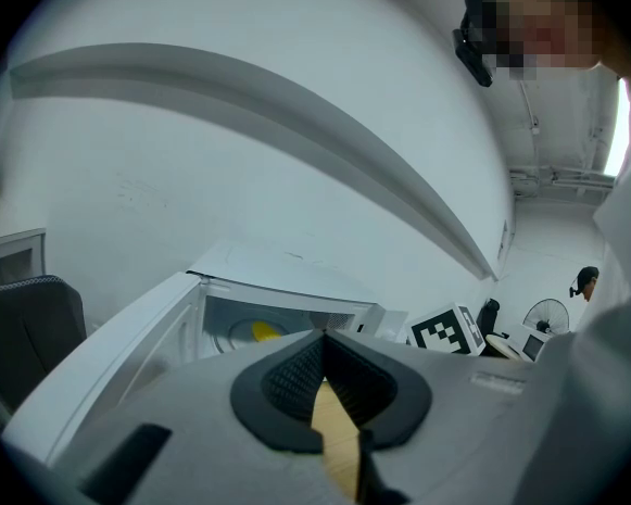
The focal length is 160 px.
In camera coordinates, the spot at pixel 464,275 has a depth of one hundred thirty-two centimetres.
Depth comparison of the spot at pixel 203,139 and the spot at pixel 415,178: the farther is the spot at pixel 415,178.
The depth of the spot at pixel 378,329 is thirty-two centimetres.
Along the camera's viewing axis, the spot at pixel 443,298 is one hundred twenty-one centimetres out.
